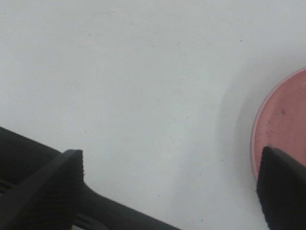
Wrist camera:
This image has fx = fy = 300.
Is the pink plate seen at (x=292, y=116) on the gripper's right or left side?
right
how far do the fingers have to go forward to get to the pink plate seen at (x=292, y=116)
In centimeters, please. Say it as you would aloud.
twenty-one centimetres
